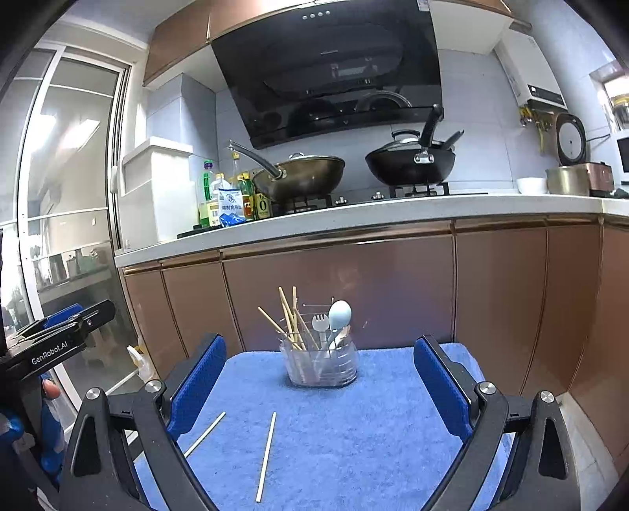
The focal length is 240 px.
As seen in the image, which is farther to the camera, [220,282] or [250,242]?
[220,282]

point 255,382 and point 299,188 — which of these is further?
point 299,188

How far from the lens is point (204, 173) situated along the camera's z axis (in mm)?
753

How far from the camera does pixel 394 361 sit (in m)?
0.48

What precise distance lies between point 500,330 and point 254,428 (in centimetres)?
60.2

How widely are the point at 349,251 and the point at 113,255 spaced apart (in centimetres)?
108.3

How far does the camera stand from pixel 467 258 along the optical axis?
1.521 ft

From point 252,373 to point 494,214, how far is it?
2.162 feet

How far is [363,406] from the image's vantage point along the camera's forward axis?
0.37 metres

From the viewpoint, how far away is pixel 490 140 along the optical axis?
31.89 inches

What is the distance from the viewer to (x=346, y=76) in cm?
70.5

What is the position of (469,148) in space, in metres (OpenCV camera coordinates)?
(0.678, -0.541, 0.850)

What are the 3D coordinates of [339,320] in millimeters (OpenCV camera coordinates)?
(31, 87, 398)

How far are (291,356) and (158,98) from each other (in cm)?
128.9

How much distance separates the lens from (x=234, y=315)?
0.61 m

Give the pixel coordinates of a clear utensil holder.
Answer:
(320, 364)

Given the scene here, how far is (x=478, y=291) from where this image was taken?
474mm

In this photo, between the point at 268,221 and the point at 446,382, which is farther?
the point at 268,221

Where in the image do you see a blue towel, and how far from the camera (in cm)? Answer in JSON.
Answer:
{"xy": [354, 425], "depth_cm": 32.9}
